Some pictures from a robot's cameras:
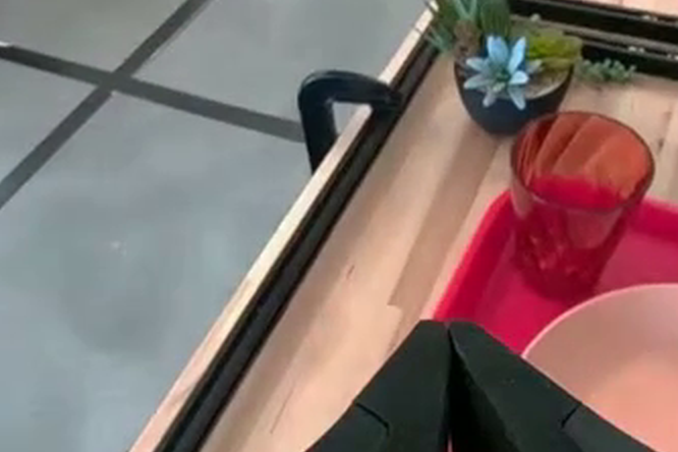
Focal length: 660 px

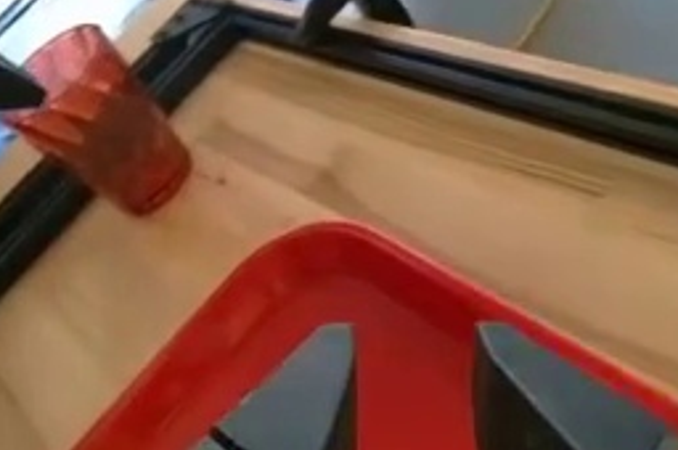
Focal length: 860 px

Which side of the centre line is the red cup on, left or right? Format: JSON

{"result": "left"}

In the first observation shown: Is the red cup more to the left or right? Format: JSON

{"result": "right"}

